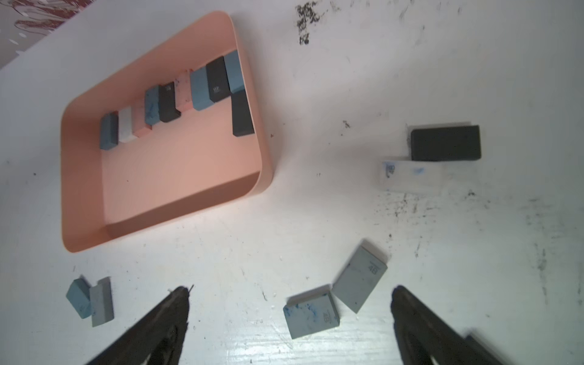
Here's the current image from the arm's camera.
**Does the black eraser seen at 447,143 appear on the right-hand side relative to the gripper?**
yes

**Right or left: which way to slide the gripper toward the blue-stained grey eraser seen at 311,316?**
right

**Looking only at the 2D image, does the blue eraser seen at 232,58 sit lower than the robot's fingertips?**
no

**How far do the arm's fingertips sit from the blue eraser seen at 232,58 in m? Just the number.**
0.24

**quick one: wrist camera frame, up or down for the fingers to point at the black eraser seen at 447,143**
up

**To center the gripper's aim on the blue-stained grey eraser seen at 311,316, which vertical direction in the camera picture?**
down

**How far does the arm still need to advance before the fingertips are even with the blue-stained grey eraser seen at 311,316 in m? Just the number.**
0.05

